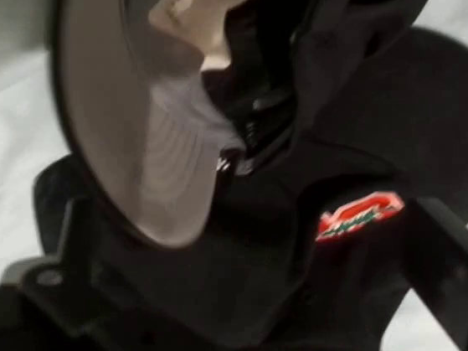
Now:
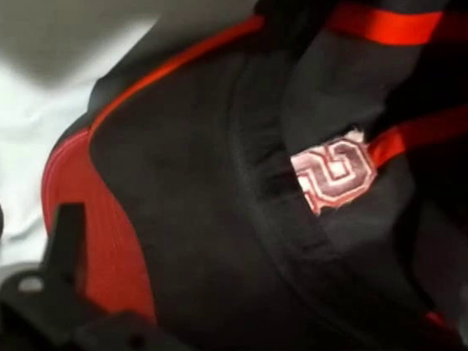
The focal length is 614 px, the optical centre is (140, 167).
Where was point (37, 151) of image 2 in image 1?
out of view
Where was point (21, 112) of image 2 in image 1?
out of view
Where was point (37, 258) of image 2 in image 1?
out of view
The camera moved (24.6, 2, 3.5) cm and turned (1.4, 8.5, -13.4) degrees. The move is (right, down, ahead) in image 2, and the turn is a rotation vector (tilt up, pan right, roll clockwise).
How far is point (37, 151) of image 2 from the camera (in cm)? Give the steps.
Match in image 1: out of view, so can't triangulate
Depth ~ 33.6 cm
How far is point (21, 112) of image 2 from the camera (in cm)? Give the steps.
Match in image 1: out of view, so can't triangulate
Depth ~ 32.6 cm
